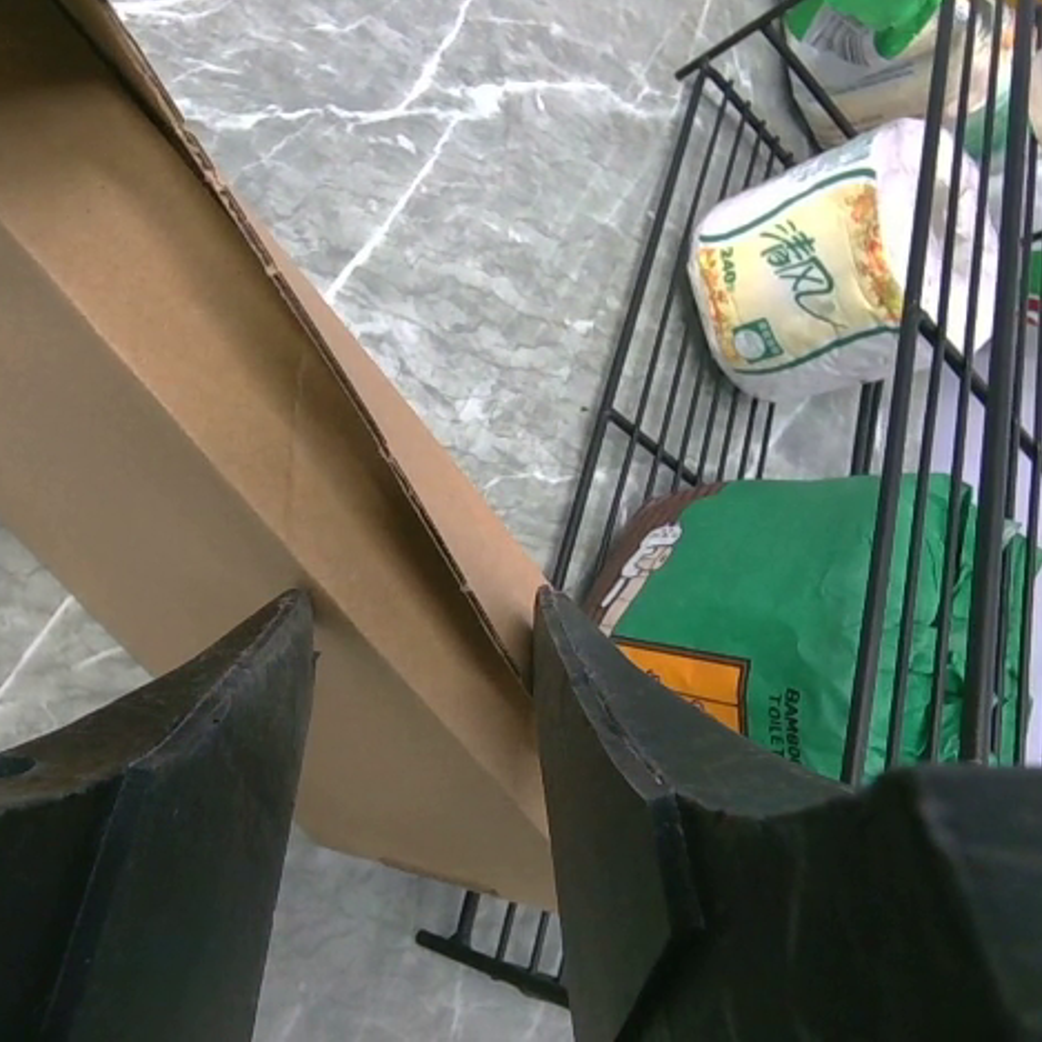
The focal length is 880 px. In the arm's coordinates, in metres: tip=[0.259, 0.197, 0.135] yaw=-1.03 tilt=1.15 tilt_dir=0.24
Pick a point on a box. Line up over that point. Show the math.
Box: at (45, 276)
Going straight down, the gripper lands at: (418, 612)
Gap right in the picture ≈ -0.063 m
Gap up in the picture ≈ 0.045 m
Picture right, in the arm's axes = (cos(yaw), sin(yaw)) = (cos(-1.03), sin(-1.03)) = (0.515, -0.857)
Picture up, in the arm's axes = (-sin(yaw), cos(yaw)) = (0.857, 0.515)
Move = gap right × picture right + gap up × picture up = -0.063 × (0.515, -0.857) + 0.045 × (0.857, 0.515) = (0.006, 0.077) m
Target = tip + move = (0.259, 0.197) + (0.006, 0.077) = (0.265, 0.274) m
Distance to move = √(0.006² + 0.077²) = 0.077 m
Lined up already (within 0.02 m)? 0.077 ≥ 0.02, so no
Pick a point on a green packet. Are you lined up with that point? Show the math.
Green packet: at (732, 587)
Going straight down, the gripper lands at: (418, 612)
Gap right in the picture ≈ 0.147 m
Gap up in the picture ≈ 0.016 m
Picture right, in the arm's axes = (cos(yaw), sin(yaw)) = (cos(-1.03), sin(-1.03)) = (0.515, -0.857)
Picture up, in the arm's axes = (-sin(yaw), cos(yaw)) = (0.857, 0.515)
Move = gap right × picture right + gap up × picture up = 0.147 × (0.515, -0.857) + 0.016 × (0.857, 0.515) = (0.089, -0.118) m
Target = tip + move = (0.259, 0.197) + (0.089, -0.118) = (0.348, 0.079) m
Distance to move = √(0.089² + (-0.118)²) = 0.148 m
Lined up (within 0.02 m)? 0.148 ≥ 0.02, so no
